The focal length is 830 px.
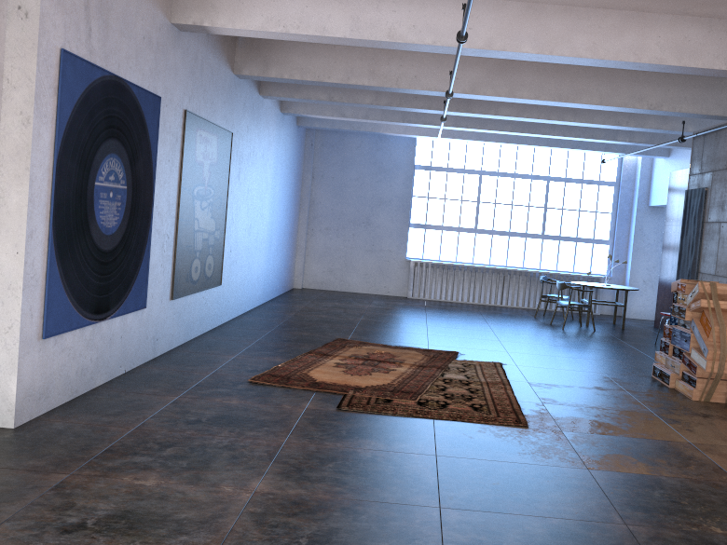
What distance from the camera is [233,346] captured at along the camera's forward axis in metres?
10.1

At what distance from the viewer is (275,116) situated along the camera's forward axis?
1457 centimetres

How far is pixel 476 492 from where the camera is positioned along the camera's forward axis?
5.20 metres

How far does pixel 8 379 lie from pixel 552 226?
567 inches

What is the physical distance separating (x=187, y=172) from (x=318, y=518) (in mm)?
5784

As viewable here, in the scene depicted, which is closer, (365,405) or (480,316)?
(365,405)

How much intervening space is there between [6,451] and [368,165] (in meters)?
13.9

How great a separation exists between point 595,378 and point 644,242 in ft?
29.5

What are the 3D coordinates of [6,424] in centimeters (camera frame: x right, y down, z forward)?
(-247, 106, 588)

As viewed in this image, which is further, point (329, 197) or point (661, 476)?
point (329, 197)

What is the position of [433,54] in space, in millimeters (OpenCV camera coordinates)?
(948, -2938, 11070)

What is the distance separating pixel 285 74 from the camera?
1122 cm

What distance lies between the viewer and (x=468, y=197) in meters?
18.6

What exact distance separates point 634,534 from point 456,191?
47.0 ft

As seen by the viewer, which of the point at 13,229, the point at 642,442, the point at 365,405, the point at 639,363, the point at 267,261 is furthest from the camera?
the point at 267,261

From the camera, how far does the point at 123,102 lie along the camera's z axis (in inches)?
289

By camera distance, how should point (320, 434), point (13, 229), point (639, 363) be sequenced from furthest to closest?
1. point (639, 363)
2. point (320, 434)
3. point (13, 229)

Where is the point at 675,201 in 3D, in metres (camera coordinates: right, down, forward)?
(6.08, -1.38, 15.80)

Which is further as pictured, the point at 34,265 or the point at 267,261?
the point at 267,261

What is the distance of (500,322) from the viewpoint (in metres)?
15.0

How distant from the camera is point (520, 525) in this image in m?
4.66

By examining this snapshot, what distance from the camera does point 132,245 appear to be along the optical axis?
7.91 metres

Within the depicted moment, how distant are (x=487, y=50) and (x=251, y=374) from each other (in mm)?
4055
